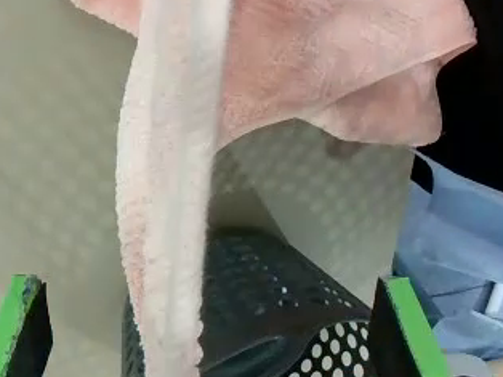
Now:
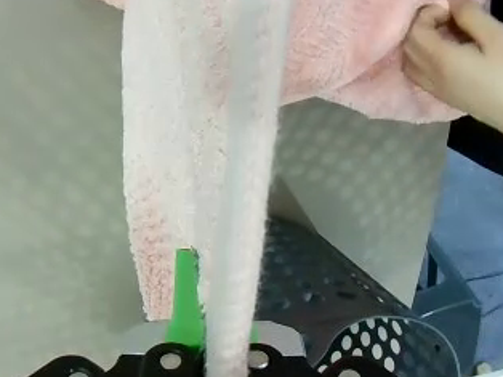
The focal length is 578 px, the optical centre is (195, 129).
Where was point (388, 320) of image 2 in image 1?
[356, 325]
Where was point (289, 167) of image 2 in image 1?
[262, 180]
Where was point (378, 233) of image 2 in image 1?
[347, 245]
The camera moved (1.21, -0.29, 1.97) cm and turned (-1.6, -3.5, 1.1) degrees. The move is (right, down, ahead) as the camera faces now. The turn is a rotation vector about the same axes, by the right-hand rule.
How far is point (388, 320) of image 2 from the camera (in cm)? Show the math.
Match in image 1: (356, 325)
Lens distortion: too large to triangulate
Depth by eye ≈ 33.2 cm
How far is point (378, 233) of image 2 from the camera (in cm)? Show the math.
Match in image 1: (347, 245)
Lens distortion: too large to triangulate
Depth by eye ≈ 54.9 cm
